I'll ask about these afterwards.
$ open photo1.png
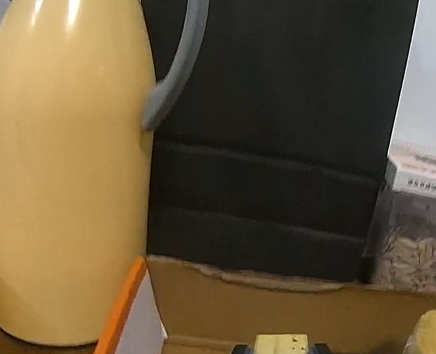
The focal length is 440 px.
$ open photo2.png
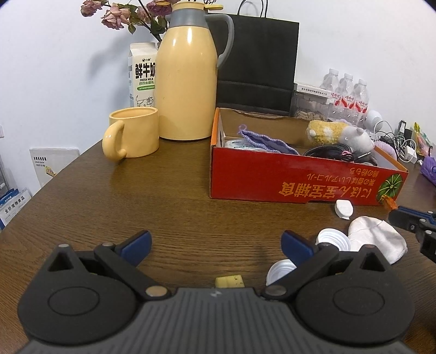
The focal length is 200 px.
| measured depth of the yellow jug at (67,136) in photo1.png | 10.5 inches |
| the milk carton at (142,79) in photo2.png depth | 17.6 inches |
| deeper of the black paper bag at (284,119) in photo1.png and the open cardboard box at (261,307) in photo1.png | the black paper bag |
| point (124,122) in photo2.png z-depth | 12.1 inches |
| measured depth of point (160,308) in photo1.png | 12.4 inches |
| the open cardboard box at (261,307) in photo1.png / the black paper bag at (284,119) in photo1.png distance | 7.1 inches |
